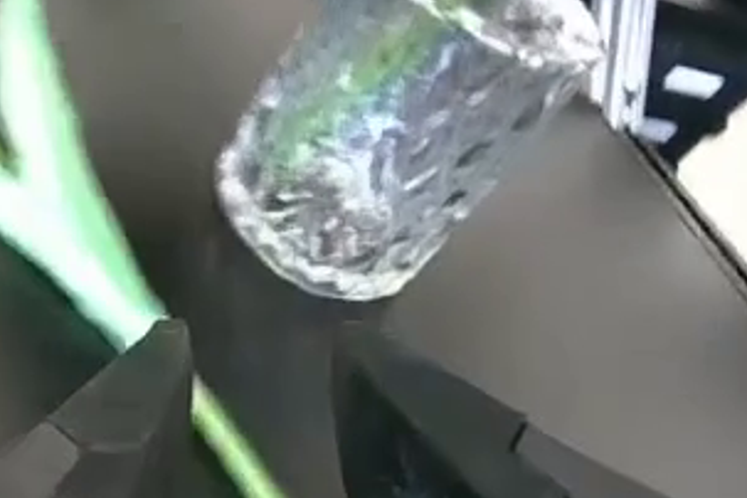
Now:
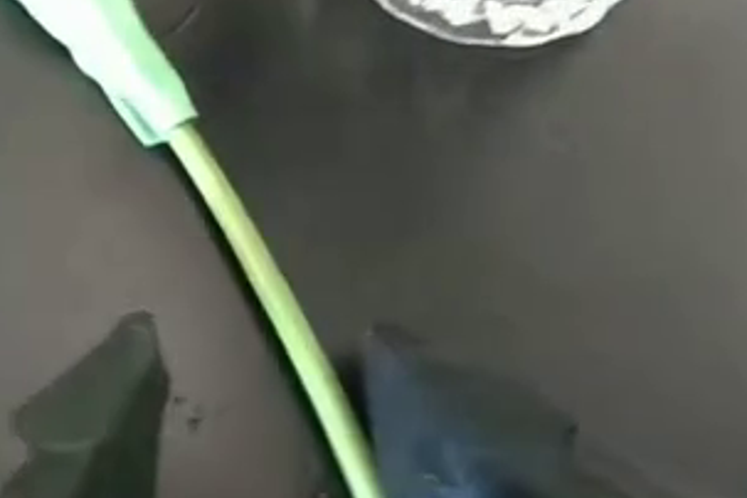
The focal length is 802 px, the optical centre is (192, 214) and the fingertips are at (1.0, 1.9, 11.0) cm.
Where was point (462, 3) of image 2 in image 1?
[319, 269]
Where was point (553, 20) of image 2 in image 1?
[375, 287]
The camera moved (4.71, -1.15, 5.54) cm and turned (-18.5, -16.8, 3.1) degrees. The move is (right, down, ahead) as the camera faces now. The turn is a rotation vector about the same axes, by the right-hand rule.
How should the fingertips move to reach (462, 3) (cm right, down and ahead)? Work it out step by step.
In image 1: (319, 269)
Lens distortion: small
With the camera's turn undone = (319, 269) rotated by (18.5, 16.8, -3.1) degrees = (587, -19)
Shift in x = 587 − 462 = 125 px
Pixels from centre = 587 − 192 = 395 px
Depth = (focal length × move right − pixels from centre × move ahead) ÷ shift = (802 × 4.71 − 395 × 5.54) ÷ 125 = (3777.42 − 2188.3) ÷ 125 = 1589.12 ÷ 125 = 12.7 cm
Right of the camera = (x − centre x) × depth ÷ focal length = (462 − 192) × 12.7 ÷ 802 = 4.3 cm
Down from the camera = (y − centre y) × depth ÷ focal length = (3 − 214) × 12.7 ÷ 802 = -3.3 cm
Offset = (right, down, depth) − fingertips = (4.3, -3.3, 12.7) − (1.0, 1.9, 11.0) = (3.3, -5.2, 1.7) cm
Would the fingertips close on that exact spot? no
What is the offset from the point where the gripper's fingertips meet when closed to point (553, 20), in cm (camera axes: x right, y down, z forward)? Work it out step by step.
In image 1: (375, 287)
Lens distortion: small
With the camera's turn undone = (375, 287) rotated by (18.5, 16.8, -3.1) degrees = (657, -4)
Shift in x = 657 − 553 = 104 px
Pixels from centre = 657 − 192 = 465 px
Depth = (focal length × move right − pixels from centre × move ahead) ÷ shift = (802 × 4.71 − 465 × 5.54) ÷ 104 = (3777.42 − 2576.1) ÷ 104 = 1201.32 ÷ 104 = 11.6 cm
Right of the camera = (x − centre x) × depth ÷ focal length = (553 − 192) × 11.6 ÷ 802 = 5.2 cm
Down from the camera = (y − centre y) × depth ÷ focal length = (20 − 214) × 11.6 ÷ 802 = -2.8 cm
Offset = (right, down, depth) − fingertips = (5.2, -2.8, 11.6) − (1.0, 1.9, 11.0) = (4.2, -4.7, 0.6) cm
Would the fingertips close on that exact spot? no
